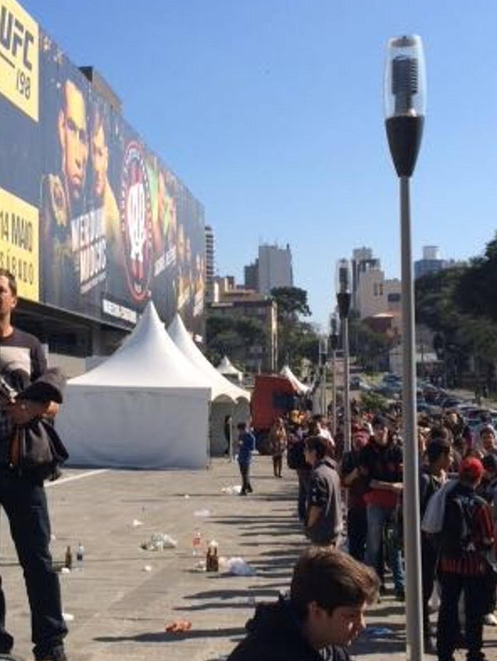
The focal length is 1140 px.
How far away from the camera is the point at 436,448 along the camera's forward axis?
9.56 metres

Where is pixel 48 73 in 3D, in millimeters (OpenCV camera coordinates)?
(-9989, -12867, 56448)

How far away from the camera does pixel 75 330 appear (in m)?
69.2

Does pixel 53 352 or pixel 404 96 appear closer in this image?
pixel 404 96

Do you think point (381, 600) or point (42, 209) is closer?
point (381, 600)

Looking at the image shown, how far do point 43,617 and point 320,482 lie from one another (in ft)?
16.7

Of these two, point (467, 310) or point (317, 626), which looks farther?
point (467, 310)

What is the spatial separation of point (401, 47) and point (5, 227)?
46479mm

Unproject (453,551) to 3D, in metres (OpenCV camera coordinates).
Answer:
(1.47, 1.60, 8.49)

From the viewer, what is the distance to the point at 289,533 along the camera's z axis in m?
17.8

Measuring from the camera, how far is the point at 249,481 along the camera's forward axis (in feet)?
88.1

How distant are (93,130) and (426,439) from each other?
56.2 m

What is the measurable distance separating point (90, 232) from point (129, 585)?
53.6m

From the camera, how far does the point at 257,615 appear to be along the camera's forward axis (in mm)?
3856

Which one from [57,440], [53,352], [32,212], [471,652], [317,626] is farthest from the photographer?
[53,352]

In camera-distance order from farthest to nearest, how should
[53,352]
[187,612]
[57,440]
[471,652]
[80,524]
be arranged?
[53,352]
[80,524]
[187,612]
[471,652]
[57,440]

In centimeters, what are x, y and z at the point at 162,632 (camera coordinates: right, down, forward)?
(-71, 248, 937)

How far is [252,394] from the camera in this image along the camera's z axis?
4962cm

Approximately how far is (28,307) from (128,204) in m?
18.0

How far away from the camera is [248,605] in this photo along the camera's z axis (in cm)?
1077

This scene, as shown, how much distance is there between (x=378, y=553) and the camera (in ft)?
38.3

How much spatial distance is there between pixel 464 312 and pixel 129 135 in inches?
970

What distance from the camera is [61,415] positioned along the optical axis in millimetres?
32373
